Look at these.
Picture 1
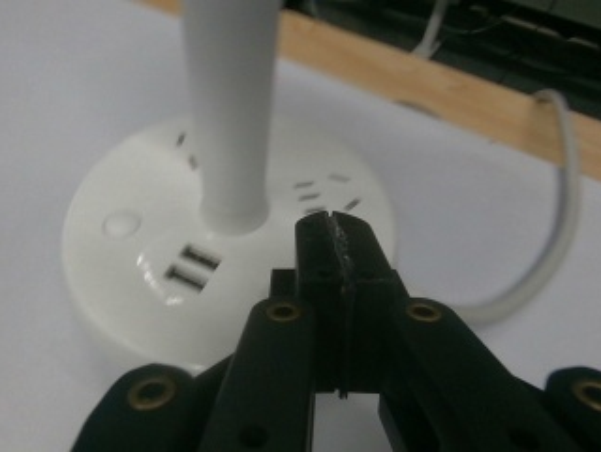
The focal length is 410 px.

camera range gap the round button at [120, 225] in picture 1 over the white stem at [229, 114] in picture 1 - 0.032m
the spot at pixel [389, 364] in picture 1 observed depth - 0.075m
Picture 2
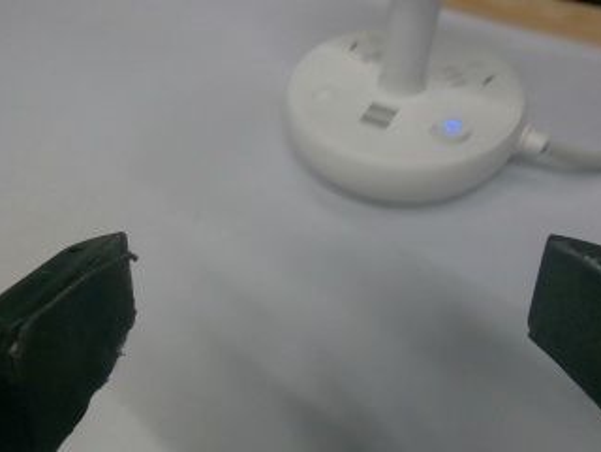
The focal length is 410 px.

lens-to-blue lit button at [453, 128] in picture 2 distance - 0.182m
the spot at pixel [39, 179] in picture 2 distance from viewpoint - 0.217m
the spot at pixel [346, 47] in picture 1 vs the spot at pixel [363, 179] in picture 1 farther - The spot at pixel [346, 47] in picture 1
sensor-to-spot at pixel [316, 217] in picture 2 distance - 0.194m
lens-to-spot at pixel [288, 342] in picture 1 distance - 0.067m
